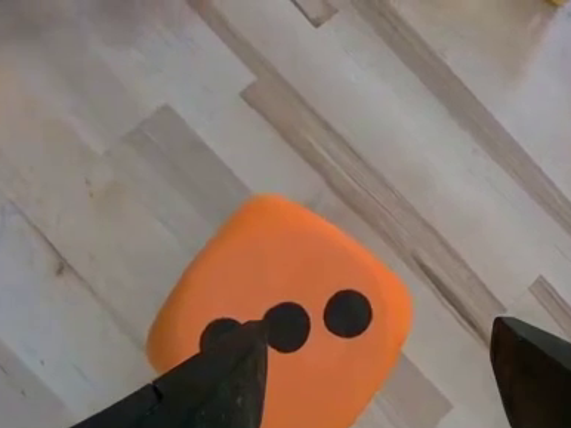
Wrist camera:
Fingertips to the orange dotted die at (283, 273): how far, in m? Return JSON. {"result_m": 0.069}
